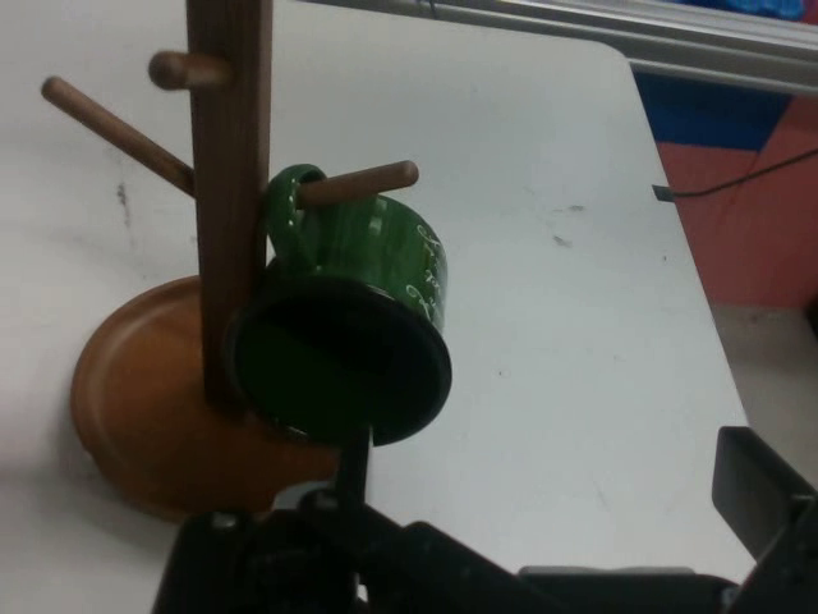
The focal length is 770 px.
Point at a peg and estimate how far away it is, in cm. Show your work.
Position in the image: (363, 182)
Endpoints: (298, 199), (418, 171)
Apparent size = √((418 - 298)² + (199 - 171)²) = 123 px
Real size ≈ 4.8 cm
Depth = focal length · real size / apparent size = 770 · 4.8 / 123 = 30.0 cm
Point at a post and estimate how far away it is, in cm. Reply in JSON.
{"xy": [230, 193], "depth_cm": 27.5}
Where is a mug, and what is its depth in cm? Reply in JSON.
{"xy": [353, 346], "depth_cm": 33.7}
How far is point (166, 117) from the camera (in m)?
0.548
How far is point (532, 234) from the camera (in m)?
0.524
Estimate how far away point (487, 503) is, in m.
0.387
